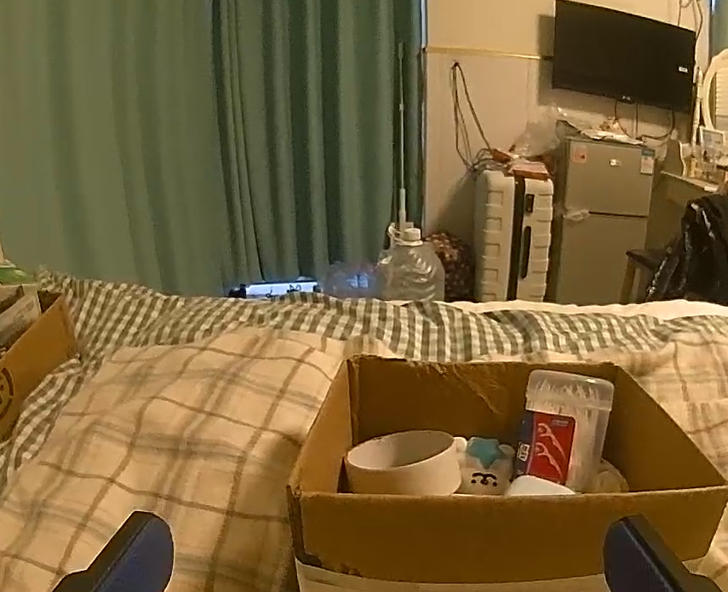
The surface at 10,195 to the big box @ 510,527, how far? Report lengths in m. Digits only. Answer: 1.07
Find the distance between the big box @ 510,527 and the camera. Report lengths in m. Digits only. Answer: 0.20
I want to know how far the surface at 626,246 is from the surface at 225,579. Report lengths in m. Digits only. Answer: 2.13
Please report the distance between the lens and the surface at 225,579. Report lengths in m. Digits only. Answer: 0.28
Which is nearest the camera out of the surface at 592,126 and the surface at 10,195? Answer: surface at 10,195
